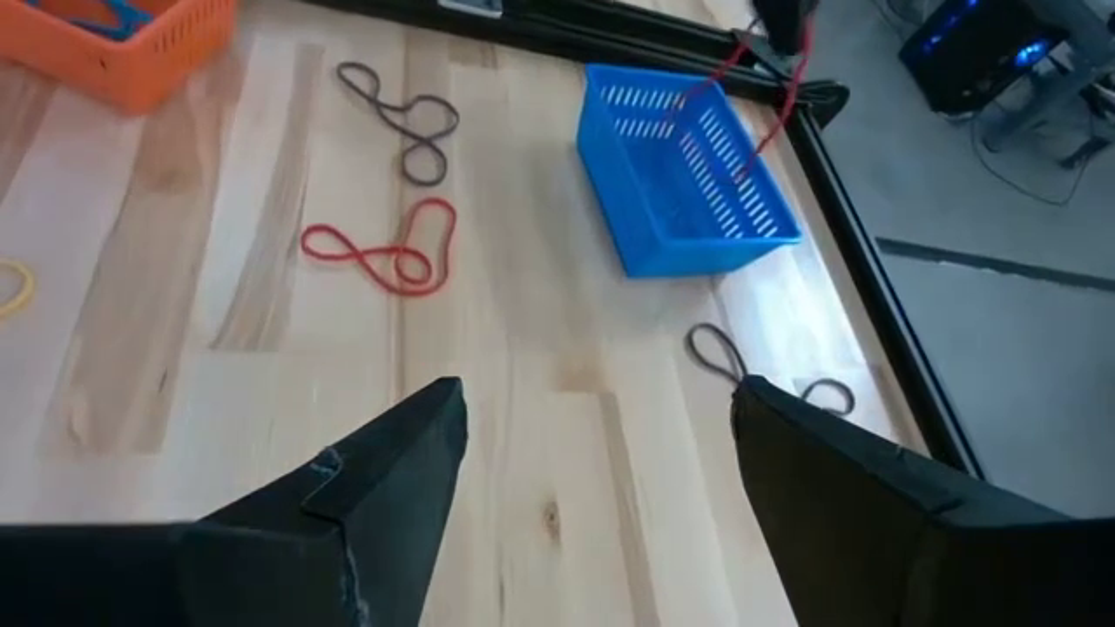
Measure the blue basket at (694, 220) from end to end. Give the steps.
True size ≈ 15.5 cm
Edges: (641, 71), (720, 272)
Apparent size = √((720 - 641)² + (272 - 71)²) = 216 px
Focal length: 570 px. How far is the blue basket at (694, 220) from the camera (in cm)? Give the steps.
Depth = focal length × true size / apparent size = 570 × 15.5 / 216 = 40.9 cm
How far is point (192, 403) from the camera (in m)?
0.251
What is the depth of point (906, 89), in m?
2.711
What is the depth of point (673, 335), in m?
0.361
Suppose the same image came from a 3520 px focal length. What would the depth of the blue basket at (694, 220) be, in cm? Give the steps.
Depth = focal length × true size / apparent size = 3520 × 15.5 / 216 = 252.6 cm
